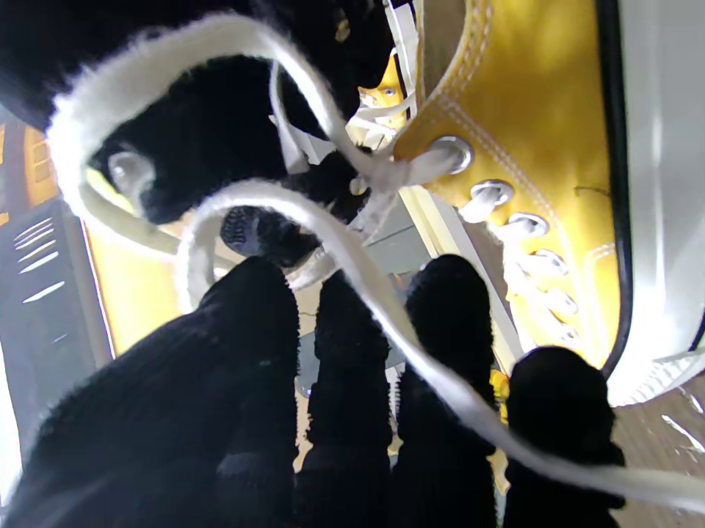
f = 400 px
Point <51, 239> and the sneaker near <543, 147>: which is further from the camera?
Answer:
point <51, 239>
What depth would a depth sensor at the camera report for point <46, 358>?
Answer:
61.2 cm
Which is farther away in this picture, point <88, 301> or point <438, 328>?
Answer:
point <88, 301>
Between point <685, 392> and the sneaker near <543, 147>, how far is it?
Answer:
13.5 cm
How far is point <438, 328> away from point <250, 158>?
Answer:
6.7 cm
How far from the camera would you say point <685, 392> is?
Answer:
15.8 cm
